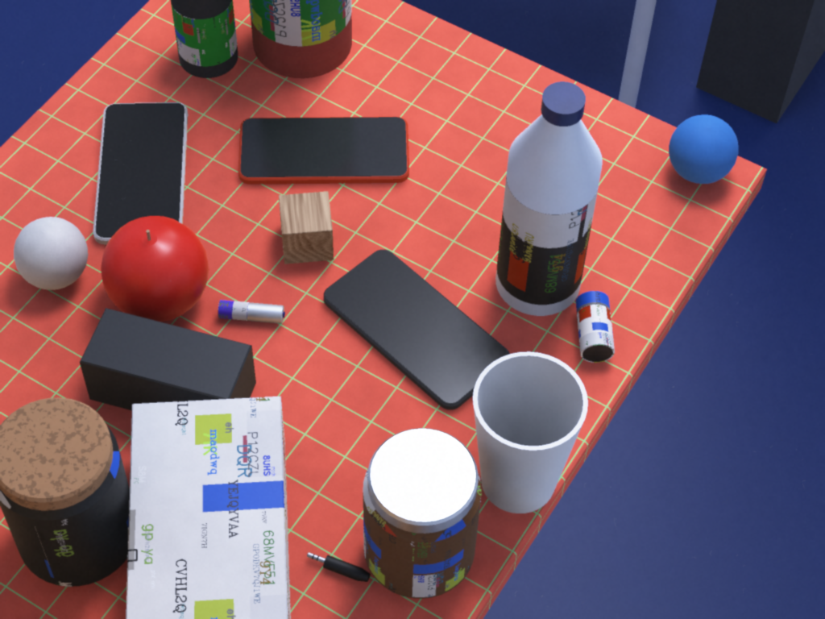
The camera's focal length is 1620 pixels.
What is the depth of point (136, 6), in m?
2.69
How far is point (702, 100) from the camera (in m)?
2.59
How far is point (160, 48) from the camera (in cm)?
142.4
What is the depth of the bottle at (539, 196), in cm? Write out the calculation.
Actual span ~ 6.6 cm
Edges: (504, 192), (595, 204)
Apparent span = sqrt((595 - 504)**2 + (204 - 192)**2) = 92 px
Distance = focal length * actual span / apparent span = 1620 * 6.6 / 92 = 116.2 cm
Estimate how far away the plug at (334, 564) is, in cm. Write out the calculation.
Actual span ~ 4.7 cm
Edges: (307, 554), (368, 577)
Apparent span = sqrt((368 - 307)**2 + (577 - 554)**2) = 65 px
Distance = focal length * actual span / apparent span = 1620 * 4.7 / 65 = 117.1 cm
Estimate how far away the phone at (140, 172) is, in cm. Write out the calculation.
Actual span ~ 7.1 cm
Edges: (98, 171), (184, 175)
Apparent span = sqrt((184 - 98)**2 + (175 - 171)**2) = 86 px
Distance = focal length * actual span / apparent span = 1620 * 7.1 / 86 = 133.7 cm
